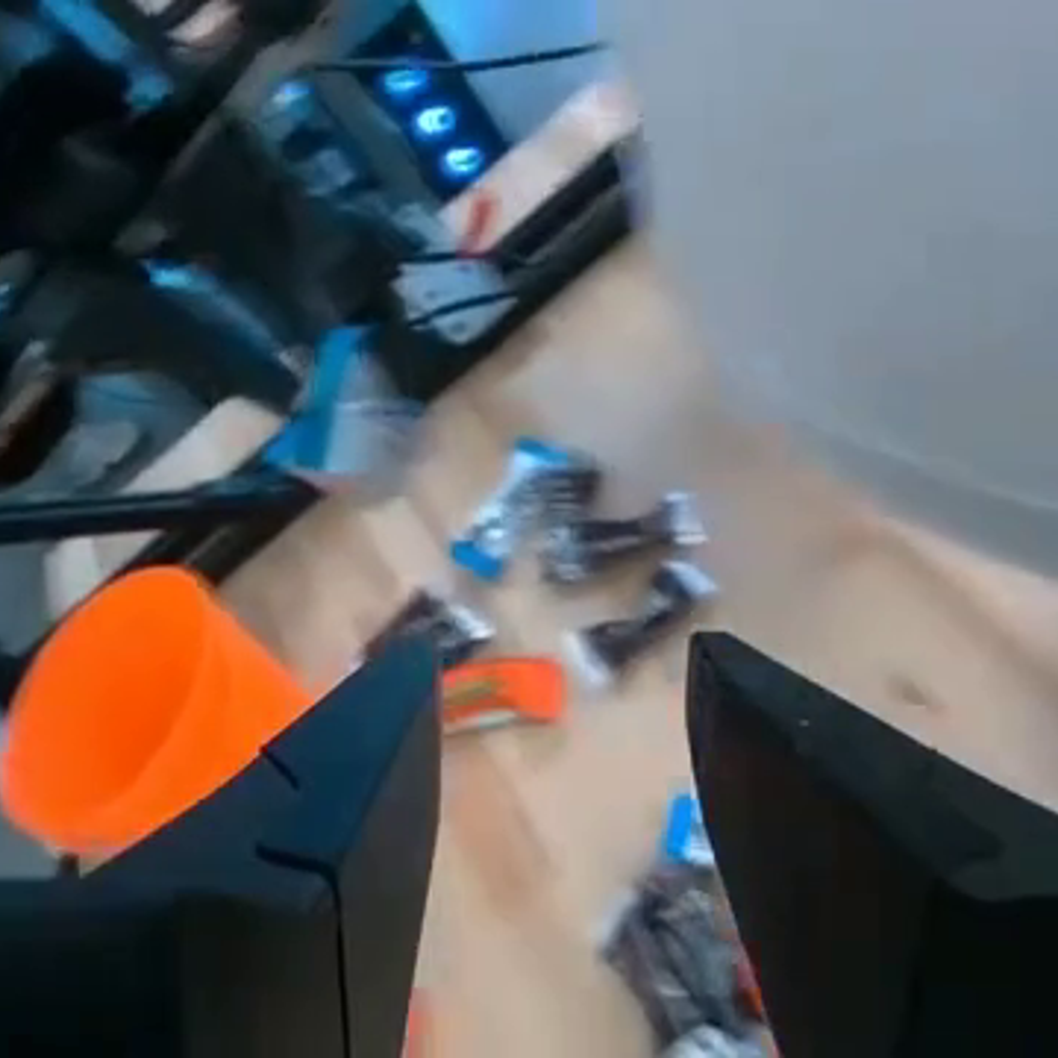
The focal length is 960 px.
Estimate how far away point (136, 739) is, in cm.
56.9
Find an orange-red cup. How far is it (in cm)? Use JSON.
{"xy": [86, 780], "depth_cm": 53.8}
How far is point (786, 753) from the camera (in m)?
0.077
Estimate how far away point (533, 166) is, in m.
0.766
